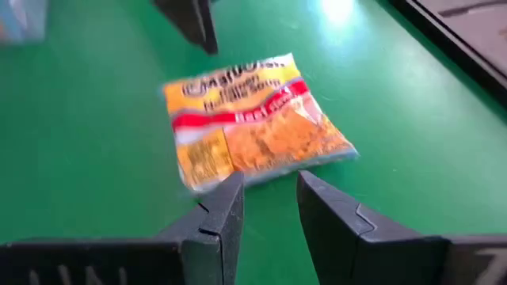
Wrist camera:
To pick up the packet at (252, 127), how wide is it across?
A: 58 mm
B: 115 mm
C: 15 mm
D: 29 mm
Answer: B
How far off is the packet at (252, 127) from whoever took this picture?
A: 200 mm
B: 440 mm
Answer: A
